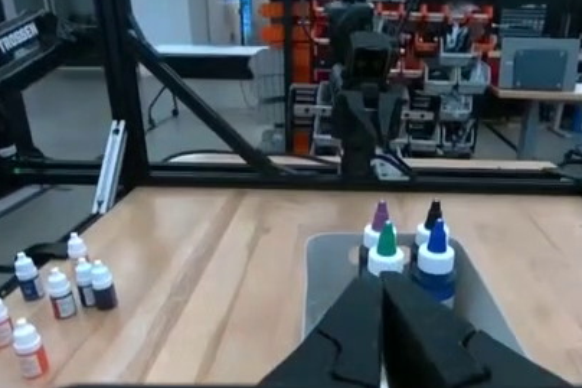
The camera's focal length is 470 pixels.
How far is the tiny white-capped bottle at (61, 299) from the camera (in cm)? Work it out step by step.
True span ≈ 4.8 cm
Edge pixels: (54, 268), (66, 317)
Span in pixels = √((66 − 54)² + (317 − 268)²) = 50 px
Depth = focal length × true span ÷ span in pixels = 470 × 4.8 ÷ 50 = 45.1 cm
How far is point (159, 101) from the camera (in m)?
3.84
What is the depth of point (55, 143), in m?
3.14
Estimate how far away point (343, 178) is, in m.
0.74
